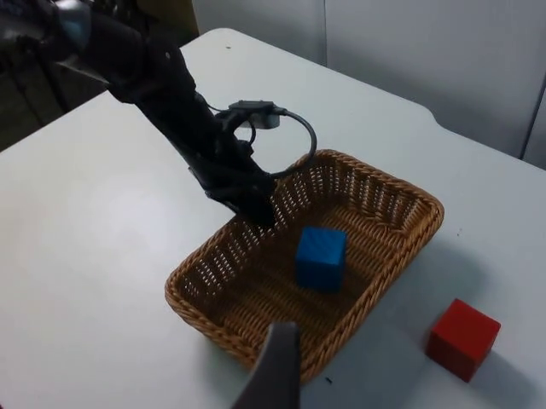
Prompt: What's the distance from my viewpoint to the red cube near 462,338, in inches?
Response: 19.7 in

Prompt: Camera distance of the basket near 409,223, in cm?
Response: 63.0 cm

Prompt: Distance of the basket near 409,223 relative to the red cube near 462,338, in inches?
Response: 6.7 in

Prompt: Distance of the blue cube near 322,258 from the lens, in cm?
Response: 56.3 cm

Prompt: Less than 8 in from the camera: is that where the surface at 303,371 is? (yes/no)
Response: no

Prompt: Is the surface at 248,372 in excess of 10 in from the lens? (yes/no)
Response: yes

